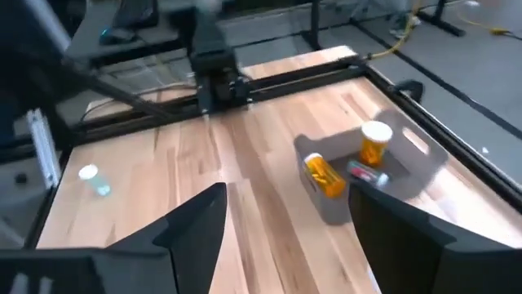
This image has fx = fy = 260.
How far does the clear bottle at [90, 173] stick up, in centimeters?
6
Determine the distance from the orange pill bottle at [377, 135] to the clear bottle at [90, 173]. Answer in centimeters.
49
